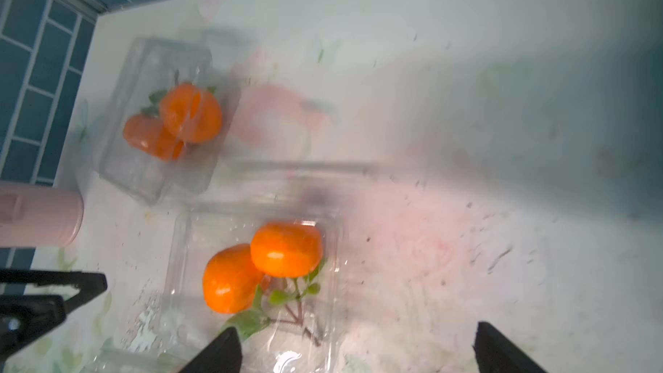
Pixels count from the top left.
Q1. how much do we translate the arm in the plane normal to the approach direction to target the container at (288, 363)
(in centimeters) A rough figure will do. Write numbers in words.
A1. seven centimetres left; seventeen centimetres down

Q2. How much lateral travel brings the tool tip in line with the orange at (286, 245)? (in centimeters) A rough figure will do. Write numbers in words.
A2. six centimetres left

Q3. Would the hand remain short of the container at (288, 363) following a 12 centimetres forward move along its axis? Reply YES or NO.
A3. NO

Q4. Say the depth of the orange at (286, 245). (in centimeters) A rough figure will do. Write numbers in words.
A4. twenty-one centimetres

